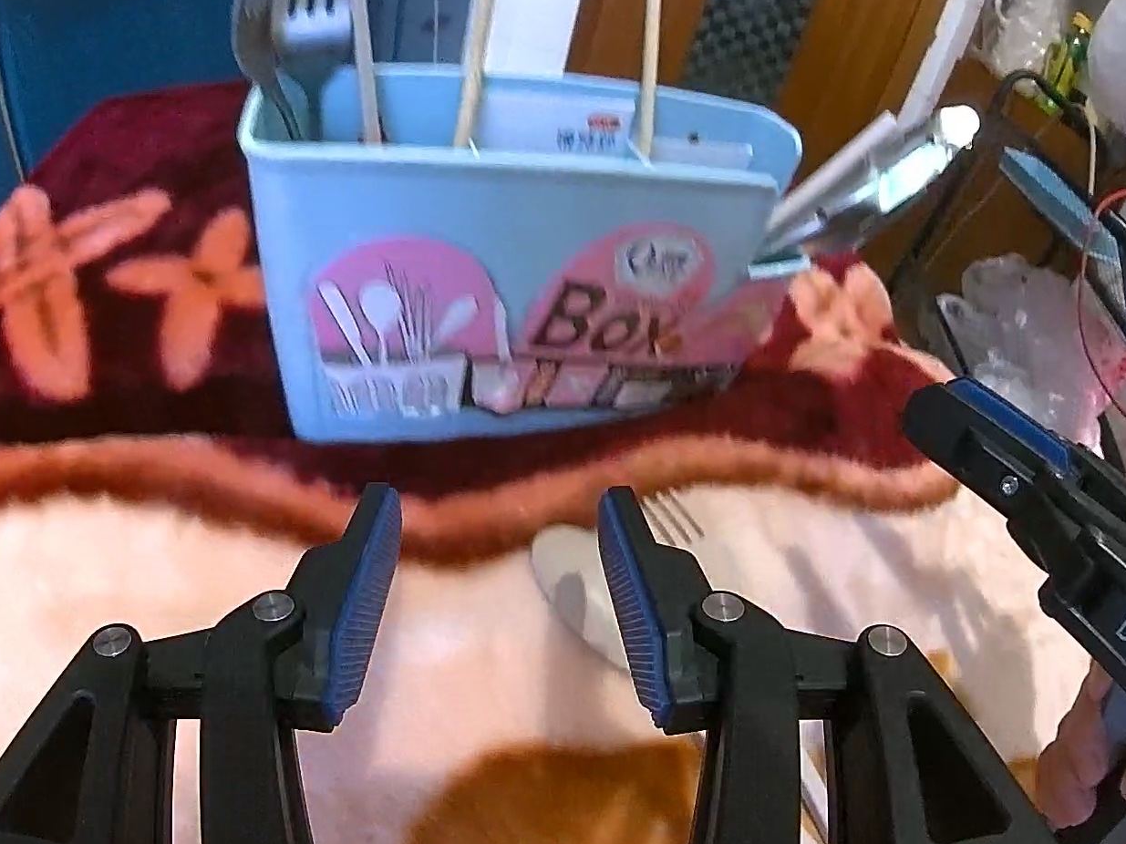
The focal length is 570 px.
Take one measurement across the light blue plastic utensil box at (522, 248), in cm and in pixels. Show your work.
Real size ≈ 12.2 cm
Opposite edges: (517, 77), (528, 431)
Size in the image = sqrt((528 - 517)^2 + (431 - 77)^2) = 354 px
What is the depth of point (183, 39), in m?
0.561
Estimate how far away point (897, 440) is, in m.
0.230
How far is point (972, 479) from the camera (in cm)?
10.6
